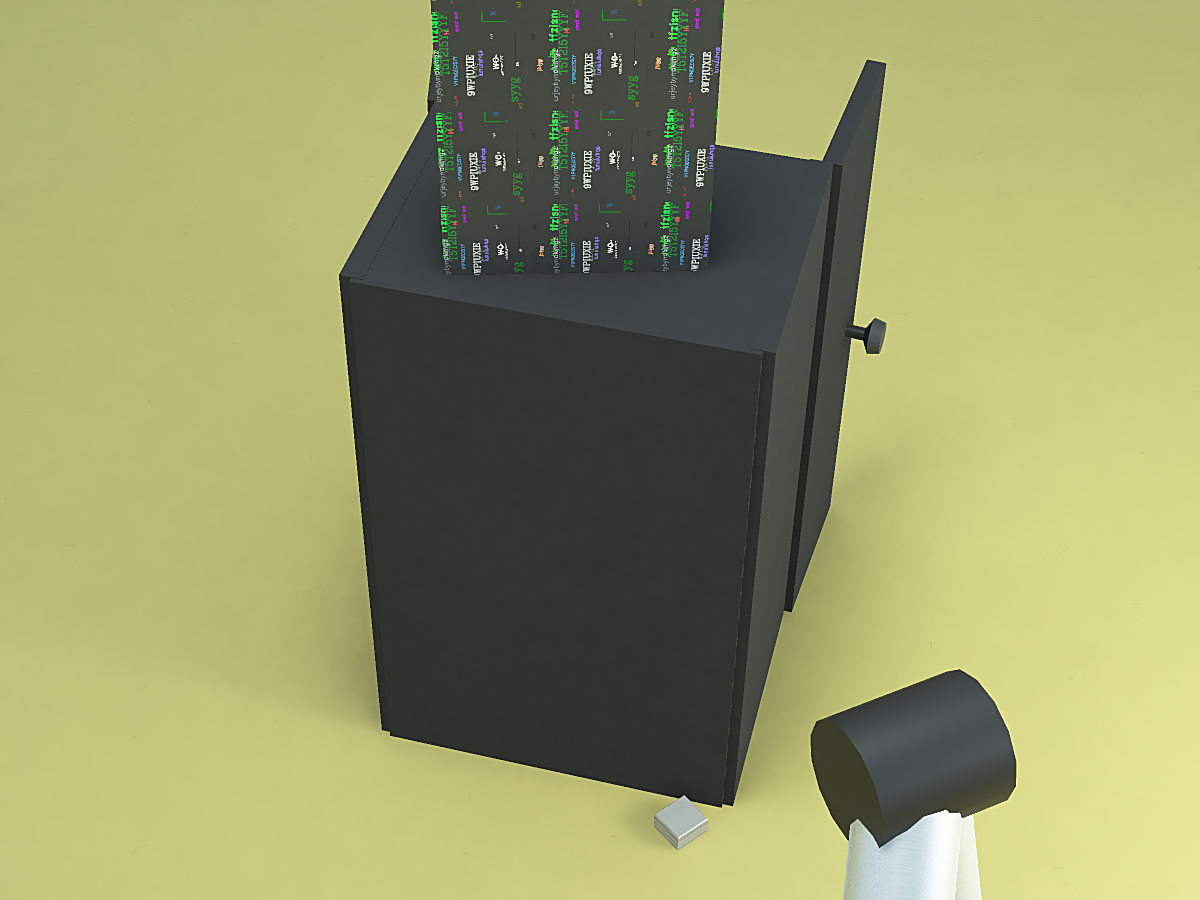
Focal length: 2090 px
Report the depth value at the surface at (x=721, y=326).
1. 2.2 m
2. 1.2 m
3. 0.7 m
2. 1.2 m
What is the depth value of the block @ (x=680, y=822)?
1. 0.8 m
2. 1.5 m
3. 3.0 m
2. 1.5 m
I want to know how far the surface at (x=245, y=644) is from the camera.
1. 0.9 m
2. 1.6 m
2. 1.6 m
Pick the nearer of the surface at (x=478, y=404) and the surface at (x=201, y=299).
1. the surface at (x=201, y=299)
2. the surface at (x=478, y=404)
2. the surface at (x=478, y=404)
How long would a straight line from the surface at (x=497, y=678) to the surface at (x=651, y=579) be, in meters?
0.2 m.
